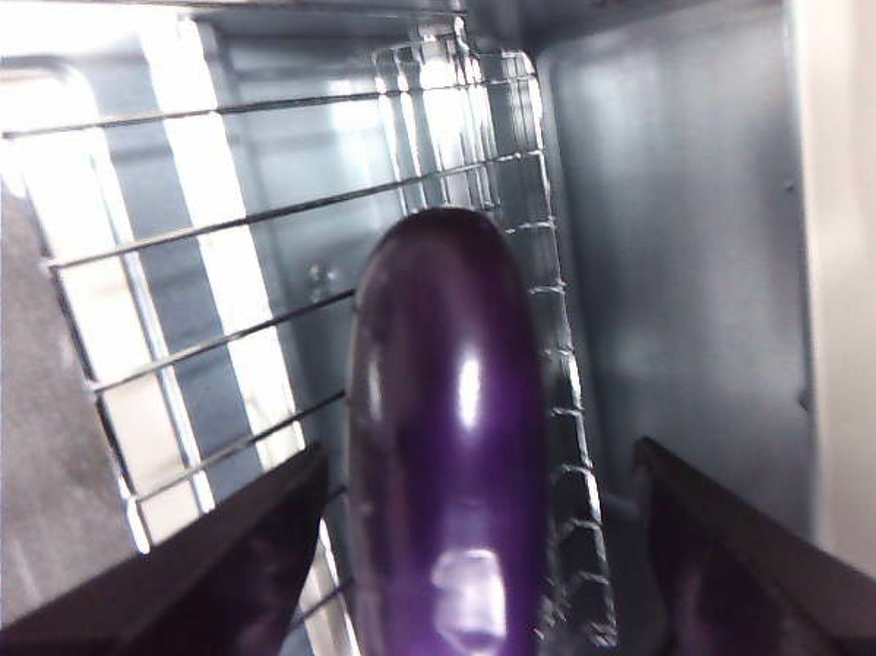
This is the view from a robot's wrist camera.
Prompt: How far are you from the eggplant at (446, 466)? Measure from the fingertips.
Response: 1.2 centimetres

